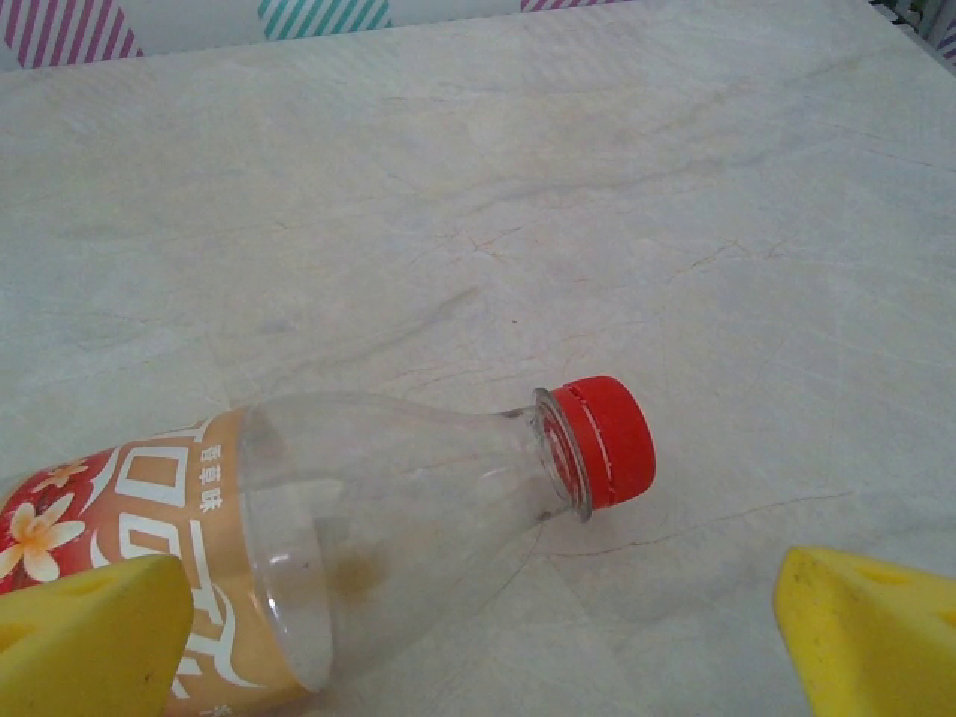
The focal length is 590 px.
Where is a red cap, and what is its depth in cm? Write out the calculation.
Pixel: (602, 411)
Opposite edges: (589, 378), (630, 498)
Size in the image = sqrt((630 - 589)**2 + (498 - 378)**2) = 127 px
True size ~ 2.8 cm
Depth = focal length * true size / size in the image = 590 * 2.8 / 127 = 13.0 cm
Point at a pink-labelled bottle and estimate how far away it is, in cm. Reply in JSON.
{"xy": [280, 523], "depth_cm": 10.6}
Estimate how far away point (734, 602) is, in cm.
14.3
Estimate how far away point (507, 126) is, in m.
0.287
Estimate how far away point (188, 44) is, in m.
0.401
